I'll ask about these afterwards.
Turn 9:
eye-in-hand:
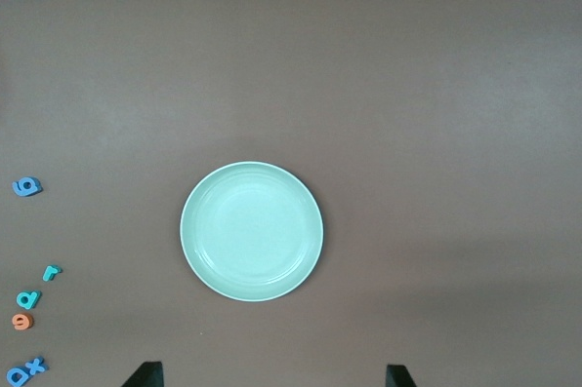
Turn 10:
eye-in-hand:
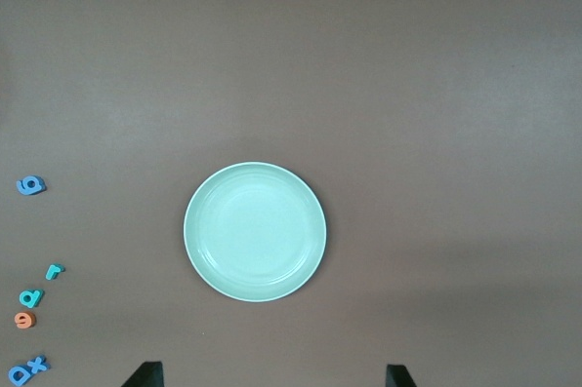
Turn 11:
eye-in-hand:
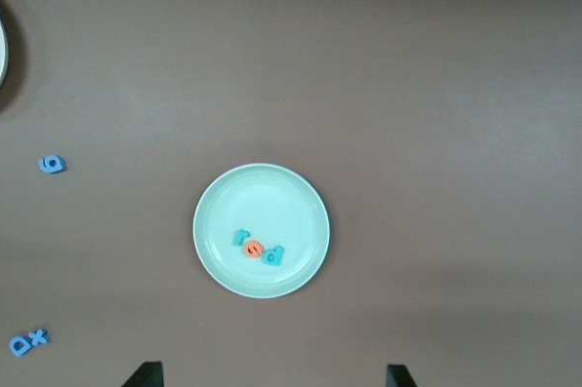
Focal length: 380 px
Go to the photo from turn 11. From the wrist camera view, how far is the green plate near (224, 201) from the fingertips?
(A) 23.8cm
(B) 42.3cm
(B) 42.3cm
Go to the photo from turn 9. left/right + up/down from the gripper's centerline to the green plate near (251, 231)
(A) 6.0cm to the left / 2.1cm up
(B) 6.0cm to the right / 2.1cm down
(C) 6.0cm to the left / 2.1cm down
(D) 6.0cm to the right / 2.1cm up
(A) 6.0cm to the left / 2.1cm up
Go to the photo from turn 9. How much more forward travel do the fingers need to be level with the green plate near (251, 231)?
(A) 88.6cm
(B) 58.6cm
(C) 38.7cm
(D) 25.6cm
(C) 38.7cm
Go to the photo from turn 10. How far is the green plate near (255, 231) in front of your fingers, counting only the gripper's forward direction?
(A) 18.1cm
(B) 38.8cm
(B) 38.8cm
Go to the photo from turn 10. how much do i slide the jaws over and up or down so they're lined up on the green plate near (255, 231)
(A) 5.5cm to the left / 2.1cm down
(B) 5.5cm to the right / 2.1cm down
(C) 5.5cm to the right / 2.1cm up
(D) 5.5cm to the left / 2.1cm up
(D) 5.5cm to the left / 2.1cm up
